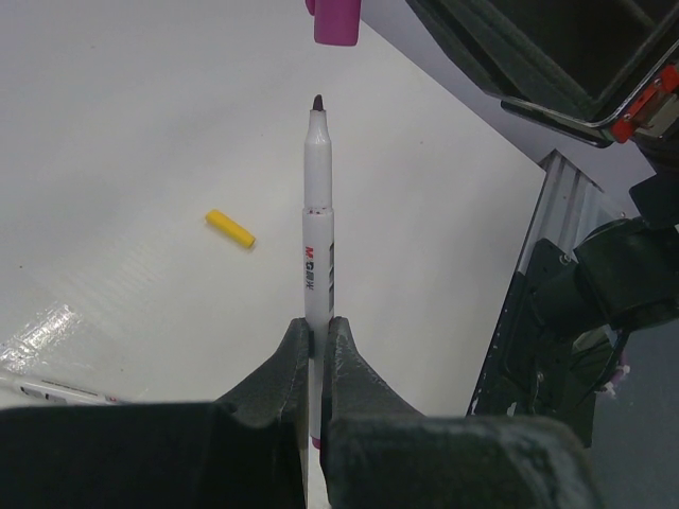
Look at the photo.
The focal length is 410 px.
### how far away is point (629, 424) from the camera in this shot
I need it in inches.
16.9 inches

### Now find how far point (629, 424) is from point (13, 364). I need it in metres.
0.539 metres

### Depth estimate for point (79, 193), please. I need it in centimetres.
29.8 centimetres

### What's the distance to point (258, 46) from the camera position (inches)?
17.9 inches

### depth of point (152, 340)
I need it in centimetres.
27.4 centimetres

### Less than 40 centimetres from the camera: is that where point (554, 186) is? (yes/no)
no

